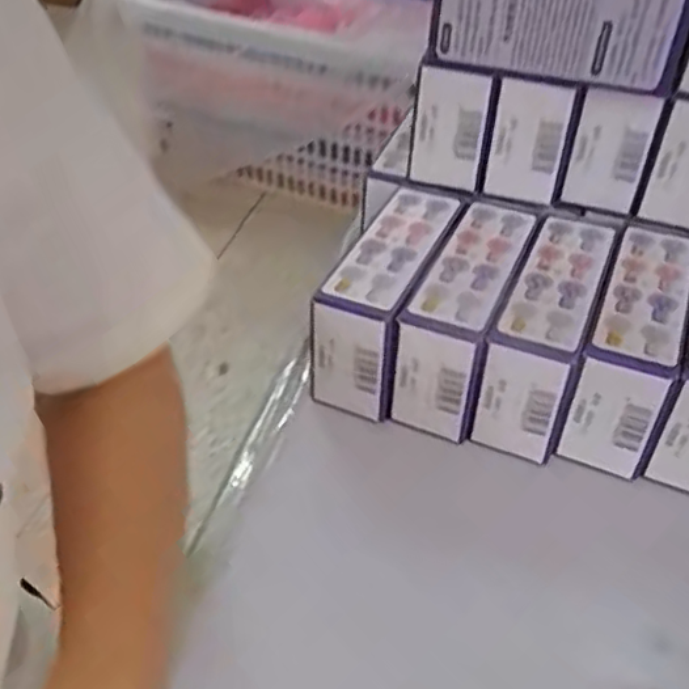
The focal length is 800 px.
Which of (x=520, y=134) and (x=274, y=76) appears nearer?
(x=520, y=134)

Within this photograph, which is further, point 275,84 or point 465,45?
point 275,84

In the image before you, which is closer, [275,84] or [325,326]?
[325,326]

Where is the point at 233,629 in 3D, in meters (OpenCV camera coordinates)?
(-0.058, 0.150, 0.418)

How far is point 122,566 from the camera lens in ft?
0.905

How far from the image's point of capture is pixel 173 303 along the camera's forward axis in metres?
0.323

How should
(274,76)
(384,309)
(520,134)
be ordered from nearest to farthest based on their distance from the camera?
(384,309)
(520,134)
(274,76)

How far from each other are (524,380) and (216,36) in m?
1.743

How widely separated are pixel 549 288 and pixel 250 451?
0.617ft

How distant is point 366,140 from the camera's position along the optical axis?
72.72 inches

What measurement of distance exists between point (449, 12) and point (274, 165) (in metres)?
1.645

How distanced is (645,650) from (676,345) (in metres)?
0.147

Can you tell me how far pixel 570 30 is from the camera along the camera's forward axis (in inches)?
16.72

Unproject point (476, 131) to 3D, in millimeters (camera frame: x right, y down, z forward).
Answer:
(79, -128, 483)

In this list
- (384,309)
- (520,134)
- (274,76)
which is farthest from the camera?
(274,76)

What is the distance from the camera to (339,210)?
6.590 feet

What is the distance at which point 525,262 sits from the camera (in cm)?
46.2

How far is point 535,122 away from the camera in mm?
470

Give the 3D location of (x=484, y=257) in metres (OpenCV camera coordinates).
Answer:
(0.079, -0.049, 0.452)

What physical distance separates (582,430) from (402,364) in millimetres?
103

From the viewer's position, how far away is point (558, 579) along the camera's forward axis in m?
0.417

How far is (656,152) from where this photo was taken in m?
0.471

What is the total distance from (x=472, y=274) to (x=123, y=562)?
0.250 meters
